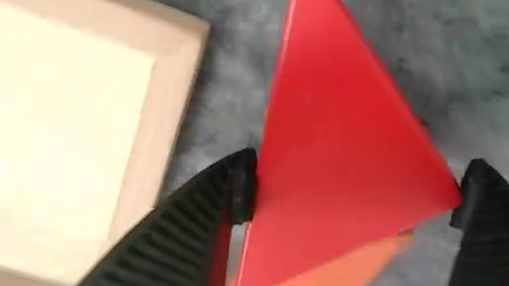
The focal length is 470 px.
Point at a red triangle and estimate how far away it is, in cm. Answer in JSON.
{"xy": [354, 173], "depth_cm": 10.8}
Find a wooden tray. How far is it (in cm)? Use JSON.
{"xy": [80, 67], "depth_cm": 12.2}
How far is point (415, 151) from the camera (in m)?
0.10
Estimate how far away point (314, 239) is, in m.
0.12
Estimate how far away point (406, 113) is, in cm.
10.0
